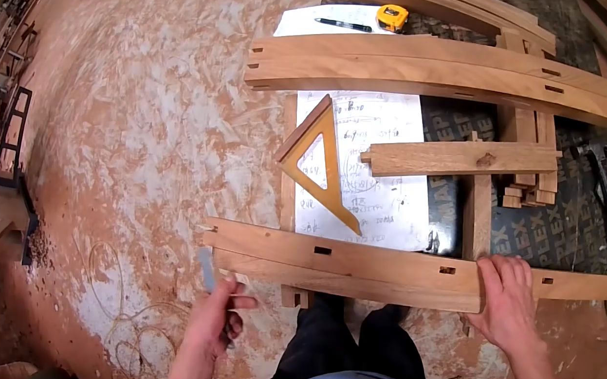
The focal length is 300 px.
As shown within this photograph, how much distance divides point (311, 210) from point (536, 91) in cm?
43.5

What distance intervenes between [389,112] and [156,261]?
4.899 ft

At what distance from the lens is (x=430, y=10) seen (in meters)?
0.554

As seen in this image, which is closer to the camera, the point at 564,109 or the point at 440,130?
the point at 564,109

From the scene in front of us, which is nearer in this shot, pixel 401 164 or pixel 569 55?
pixel 401 164

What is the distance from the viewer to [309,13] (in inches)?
25.00

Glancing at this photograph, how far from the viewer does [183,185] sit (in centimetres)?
148.5

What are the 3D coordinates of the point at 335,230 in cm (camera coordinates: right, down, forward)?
(4.9, 6.3, 46.0)

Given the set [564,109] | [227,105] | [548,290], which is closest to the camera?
[548,290]

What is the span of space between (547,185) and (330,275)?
39.6 centimetres

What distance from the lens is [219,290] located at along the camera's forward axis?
0.407m

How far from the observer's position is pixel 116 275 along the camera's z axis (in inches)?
60.88

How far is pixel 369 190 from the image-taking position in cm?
45.5

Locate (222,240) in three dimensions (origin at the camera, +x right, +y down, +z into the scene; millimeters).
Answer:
(-126, 78, 449)

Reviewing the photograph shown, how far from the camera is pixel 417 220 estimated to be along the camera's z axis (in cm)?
43.3

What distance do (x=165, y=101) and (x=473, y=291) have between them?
1747 mm

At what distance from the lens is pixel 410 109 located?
0.463m

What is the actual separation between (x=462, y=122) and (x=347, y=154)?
25.9 centimetres

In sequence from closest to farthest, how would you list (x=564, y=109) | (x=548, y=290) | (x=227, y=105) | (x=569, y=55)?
1. (x=548, y=290)
2. (x=564, y=109)
3. (x=569, y=55)
4. (x=227, y=105)

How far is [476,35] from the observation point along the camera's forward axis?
541 millimetres

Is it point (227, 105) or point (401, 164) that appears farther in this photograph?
point (227, 105)

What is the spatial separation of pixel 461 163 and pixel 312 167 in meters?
0.233

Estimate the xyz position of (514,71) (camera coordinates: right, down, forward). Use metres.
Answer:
(0.346, -0.205, 0.381)
